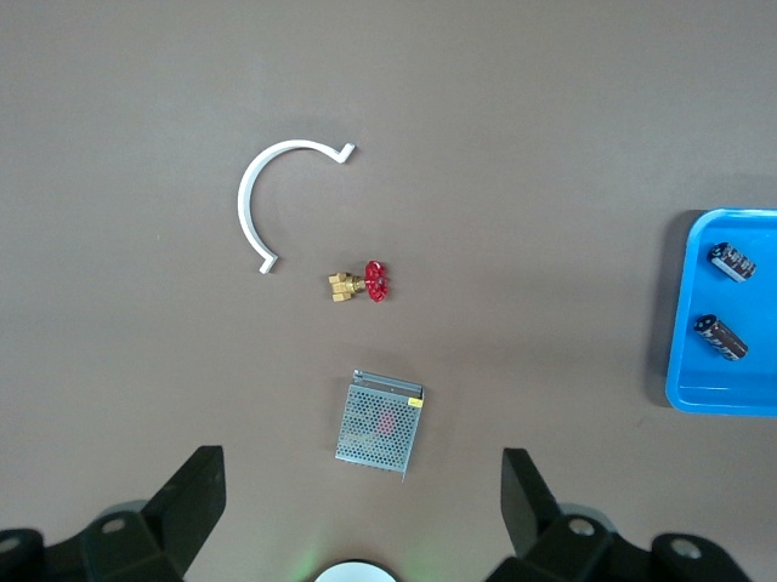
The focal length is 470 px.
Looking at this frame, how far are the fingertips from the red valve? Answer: 16.9in
